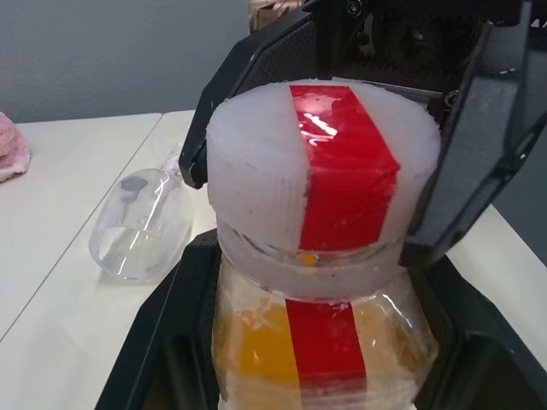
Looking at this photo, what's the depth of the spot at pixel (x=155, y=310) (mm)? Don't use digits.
sixty-three millimetres
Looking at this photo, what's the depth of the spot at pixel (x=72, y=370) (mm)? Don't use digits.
two hundred ten millimetres
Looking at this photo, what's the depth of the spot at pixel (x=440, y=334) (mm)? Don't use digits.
sixty millimetres
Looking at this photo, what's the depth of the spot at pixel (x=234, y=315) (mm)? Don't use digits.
sixty-three millimetres
